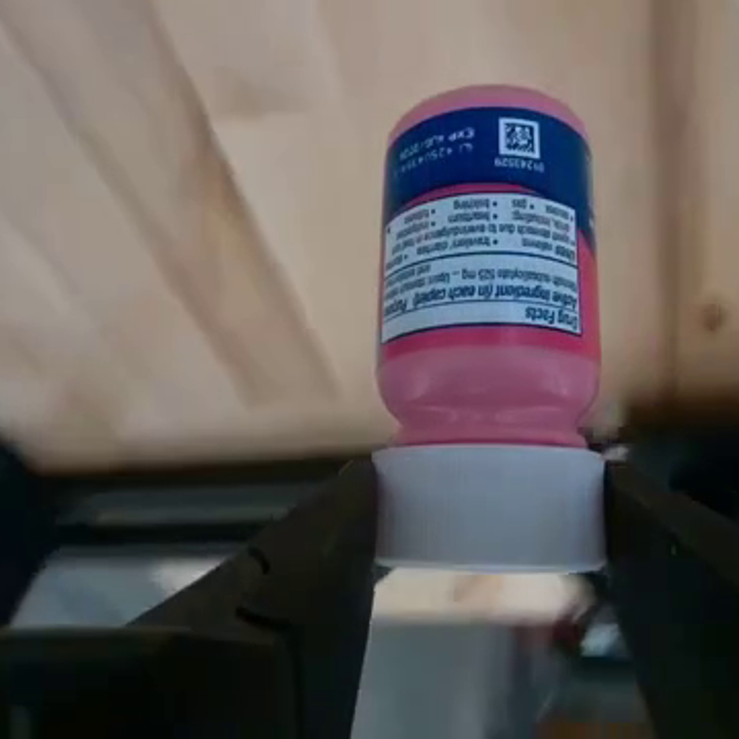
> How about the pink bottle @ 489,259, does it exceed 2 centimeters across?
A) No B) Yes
B
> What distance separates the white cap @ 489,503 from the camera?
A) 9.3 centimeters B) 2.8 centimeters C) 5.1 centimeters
A
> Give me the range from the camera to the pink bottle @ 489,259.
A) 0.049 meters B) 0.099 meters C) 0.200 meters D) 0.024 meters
B
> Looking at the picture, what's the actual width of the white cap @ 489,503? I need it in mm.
17 millimeters
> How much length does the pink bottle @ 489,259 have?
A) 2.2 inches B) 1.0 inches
A
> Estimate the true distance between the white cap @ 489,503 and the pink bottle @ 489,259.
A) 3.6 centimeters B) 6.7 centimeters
A
